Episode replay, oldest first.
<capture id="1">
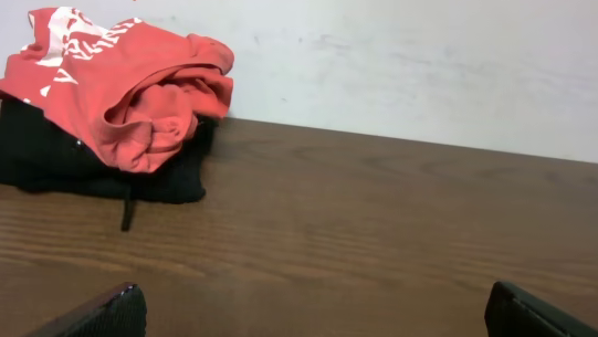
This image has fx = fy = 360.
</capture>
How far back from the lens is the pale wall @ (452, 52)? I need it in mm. 580 millimeters
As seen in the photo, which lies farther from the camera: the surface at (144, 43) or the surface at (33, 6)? the surface at (33, 6)
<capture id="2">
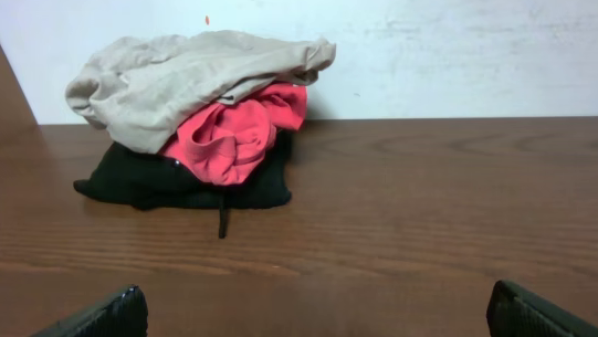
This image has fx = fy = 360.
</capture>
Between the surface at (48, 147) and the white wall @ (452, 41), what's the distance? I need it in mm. 662 millimeters
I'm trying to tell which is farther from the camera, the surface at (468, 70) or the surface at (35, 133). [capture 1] the surface at (468, 70)
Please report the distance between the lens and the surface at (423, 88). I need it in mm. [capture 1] 609 millimeters
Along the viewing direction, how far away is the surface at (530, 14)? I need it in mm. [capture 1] 557 millimeters
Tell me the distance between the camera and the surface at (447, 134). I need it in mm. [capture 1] 654 millimeters
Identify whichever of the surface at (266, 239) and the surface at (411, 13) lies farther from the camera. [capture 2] the surface at (411, 13)
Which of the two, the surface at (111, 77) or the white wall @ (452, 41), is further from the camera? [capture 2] the white wall @ (452, 41)
